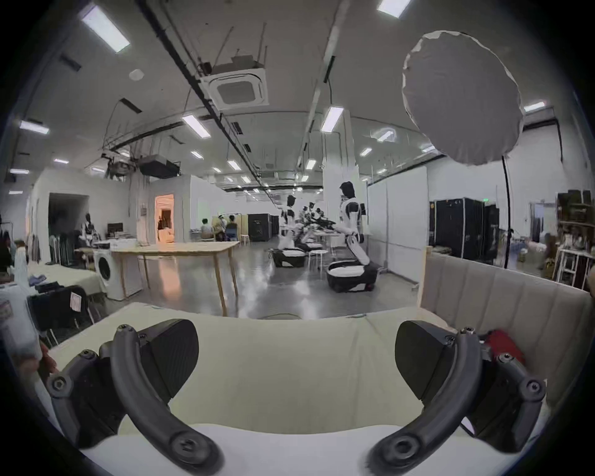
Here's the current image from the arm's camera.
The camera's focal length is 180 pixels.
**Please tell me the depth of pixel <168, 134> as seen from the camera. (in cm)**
roughly 554.3 cm

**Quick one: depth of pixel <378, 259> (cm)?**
roughly 335.7 cm

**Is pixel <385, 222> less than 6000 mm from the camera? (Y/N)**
Y

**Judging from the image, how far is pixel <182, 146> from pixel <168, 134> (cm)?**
roughly 111.5 cm

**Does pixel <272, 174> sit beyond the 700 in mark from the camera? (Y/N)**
N

